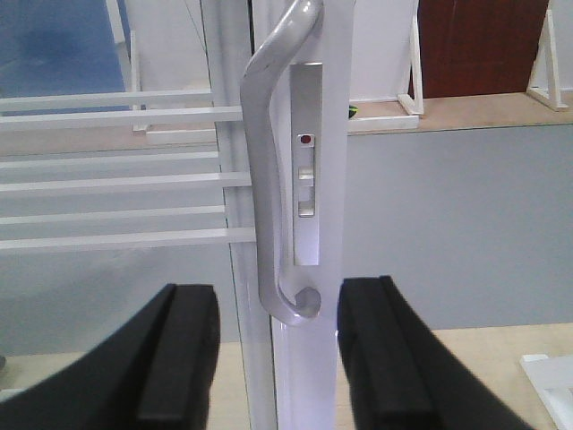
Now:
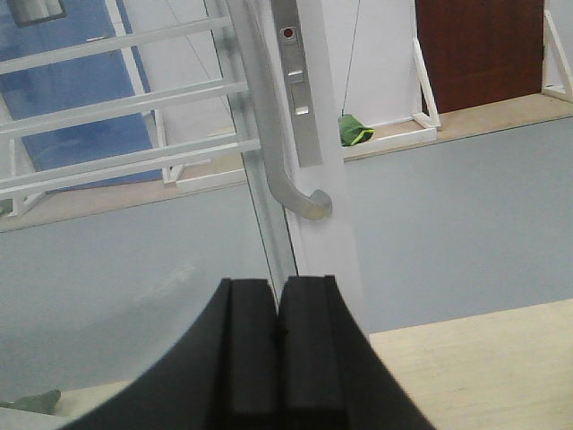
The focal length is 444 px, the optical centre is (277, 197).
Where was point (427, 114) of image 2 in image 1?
[412, 97]
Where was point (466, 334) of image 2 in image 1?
hidden
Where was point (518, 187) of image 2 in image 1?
[488, 196]
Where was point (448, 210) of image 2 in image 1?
[418, 210]
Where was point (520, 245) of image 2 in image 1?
[480, 261]
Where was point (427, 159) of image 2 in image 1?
[405, 149]
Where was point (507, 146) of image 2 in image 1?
[484, 148]
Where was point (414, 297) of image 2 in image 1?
hidden
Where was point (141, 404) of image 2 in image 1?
on the gripper
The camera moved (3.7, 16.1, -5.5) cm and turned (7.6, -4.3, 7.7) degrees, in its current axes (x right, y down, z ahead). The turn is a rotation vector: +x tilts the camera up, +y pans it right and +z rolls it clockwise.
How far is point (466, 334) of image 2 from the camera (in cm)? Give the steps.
Same point in image 1: hidden, so can't triangulate
Depth by eye ≈ 123.4 cm
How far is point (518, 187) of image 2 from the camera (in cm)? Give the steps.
Same point in image 1: (488, 196)
Lens distortion: small
Without the rotation = (488, 196) rotated by (-7.6, 4.3, -7.7) degrees = (533, 224)
Disparity in y = 224 − 187 = 37 px
Pixels from centre = 224 − 197 = 27 px
Depth = (focal length × move down − pixels from centre × move ahead) ÷ disparity = (444 × 16.1 − 27 × (-5.5)) ÷ 37 = (7148.4 − (-148.5)) ÷ 37 = 7296.9 ÷ 37 = 197.2 cm
